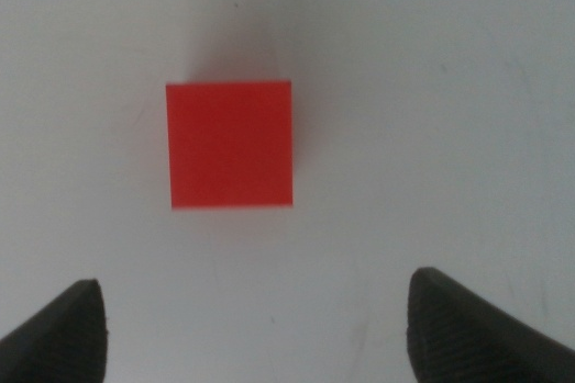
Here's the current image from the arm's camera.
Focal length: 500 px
1. How wide is the red cube seen at (231, 144), for grasping purposes? (Unit: mm) Number only.
47
2. What depth would a depth sensor at the camera report for the red cube seen at (231, 144)? (Unit: mm) Number only.
187
